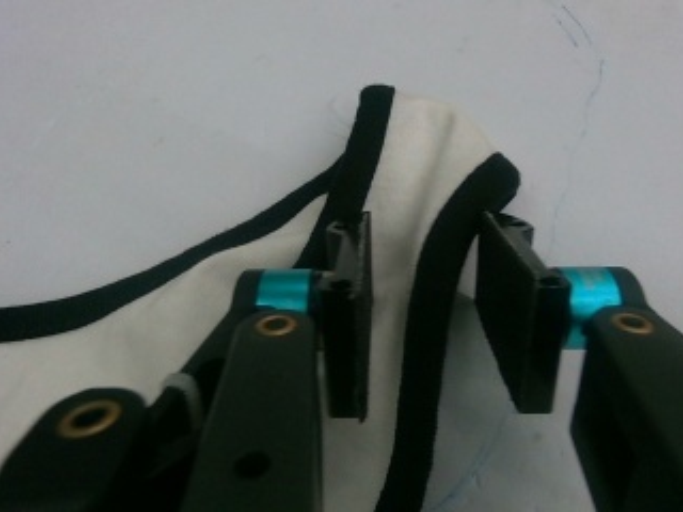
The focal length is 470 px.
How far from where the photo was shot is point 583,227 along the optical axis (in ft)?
0.376

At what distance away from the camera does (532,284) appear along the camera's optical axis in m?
0.067

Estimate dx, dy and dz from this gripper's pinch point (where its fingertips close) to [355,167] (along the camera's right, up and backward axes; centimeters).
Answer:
(-1.5, 2.8, 0.0)

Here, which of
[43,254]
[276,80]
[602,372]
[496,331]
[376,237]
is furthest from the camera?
[276,80]

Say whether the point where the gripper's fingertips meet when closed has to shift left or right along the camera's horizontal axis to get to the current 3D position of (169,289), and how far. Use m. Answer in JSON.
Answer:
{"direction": "left", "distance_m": 0.056}

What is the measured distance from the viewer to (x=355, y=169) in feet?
0.365

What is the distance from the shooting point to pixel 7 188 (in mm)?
139

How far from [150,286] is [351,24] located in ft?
0.353

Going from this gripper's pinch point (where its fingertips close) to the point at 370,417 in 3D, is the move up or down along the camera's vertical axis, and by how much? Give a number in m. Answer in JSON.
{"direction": "down", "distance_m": 0.024}

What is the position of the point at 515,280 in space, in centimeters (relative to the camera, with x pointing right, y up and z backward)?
(2.9, -0.4, -7.5)

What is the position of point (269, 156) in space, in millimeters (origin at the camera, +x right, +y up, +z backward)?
(-20, 28, -135)

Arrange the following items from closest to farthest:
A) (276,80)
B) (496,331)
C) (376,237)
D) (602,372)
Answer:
(602,372)
(496,331)
(376,237)
(276,80)

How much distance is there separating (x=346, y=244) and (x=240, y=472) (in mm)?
47

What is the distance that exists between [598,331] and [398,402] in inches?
1.59

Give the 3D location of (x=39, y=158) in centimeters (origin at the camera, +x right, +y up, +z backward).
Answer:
(-8.8, 2.9, -14.3)

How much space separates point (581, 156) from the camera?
124 mm

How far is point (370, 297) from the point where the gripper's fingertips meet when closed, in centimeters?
2.4

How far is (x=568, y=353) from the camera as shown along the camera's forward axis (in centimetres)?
8.9

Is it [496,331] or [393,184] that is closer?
[496,331]

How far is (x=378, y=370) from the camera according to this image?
0.092m

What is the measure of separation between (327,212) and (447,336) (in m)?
0.039

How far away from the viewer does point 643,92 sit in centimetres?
13.2

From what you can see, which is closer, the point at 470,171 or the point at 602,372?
the point at 602,372

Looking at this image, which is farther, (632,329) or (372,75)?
(372,75)

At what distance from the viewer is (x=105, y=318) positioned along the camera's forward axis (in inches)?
4.61

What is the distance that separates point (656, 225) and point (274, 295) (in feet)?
0.327
